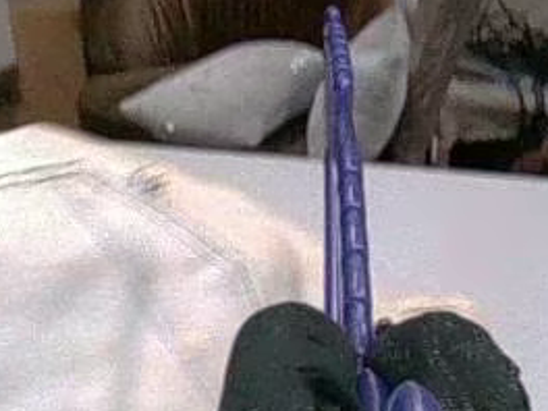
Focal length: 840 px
So how far away from us is point (x=272, y=403) in this picture?
Answer: 7.0 cm
I'm wondering how far point (x=272, y=403) is from point (x=146, y=192).
Answer: 21.5 cm
Quick one: depth of point (x=142, y=194)?
Answer: 27.9 cm
How much extra depth does point (x=409, y=142) have over point (x=162, y=308)?
Answer: 104.0 cm
